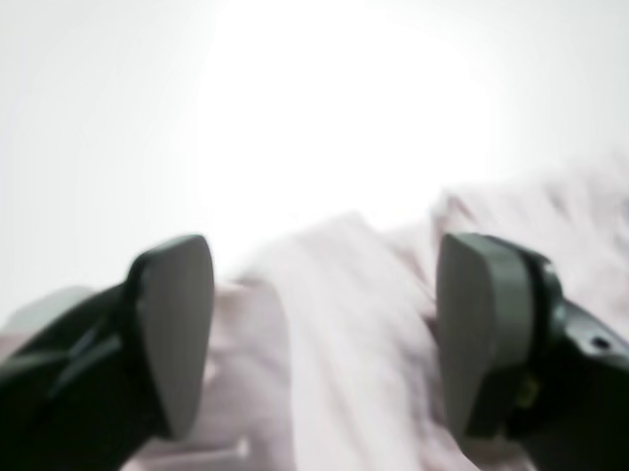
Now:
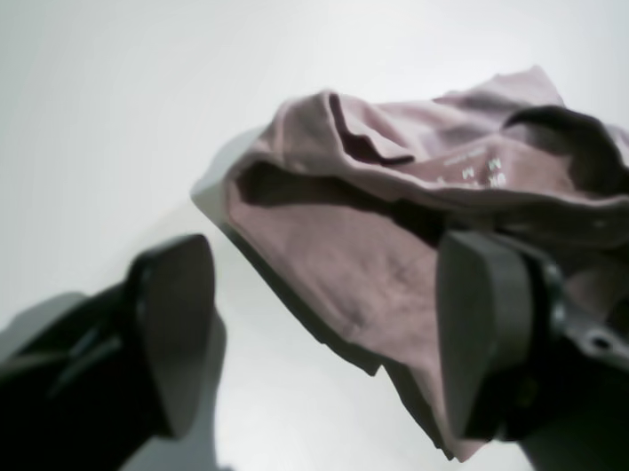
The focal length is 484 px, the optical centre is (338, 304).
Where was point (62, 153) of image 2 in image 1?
out of view
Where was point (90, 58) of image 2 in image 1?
out of view
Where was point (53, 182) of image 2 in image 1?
out of view
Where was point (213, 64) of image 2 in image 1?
out of view
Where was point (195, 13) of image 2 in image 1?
out of view
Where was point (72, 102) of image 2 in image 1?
out of view
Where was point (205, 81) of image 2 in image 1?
out of view
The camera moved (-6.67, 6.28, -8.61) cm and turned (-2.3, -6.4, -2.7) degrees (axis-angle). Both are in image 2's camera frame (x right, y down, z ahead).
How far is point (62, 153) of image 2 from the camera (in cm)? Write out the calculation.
Match in image 1: out of view, so can't triangulate
Estimated depth ≈ 22.5 cm
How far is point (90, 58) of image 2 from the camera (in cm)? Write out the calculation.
Match in image 1: out of view, so can't triangulate
Estimated depth ≈ 23.9 cm
